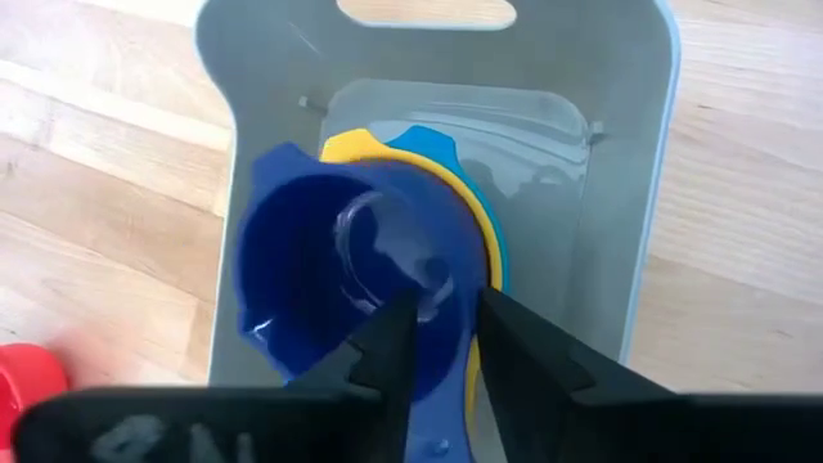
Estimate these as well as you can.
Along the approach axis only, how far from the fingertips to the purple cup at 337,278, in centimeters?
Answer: 2.8
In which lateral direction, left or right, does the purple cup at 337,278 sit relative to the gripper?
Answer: left
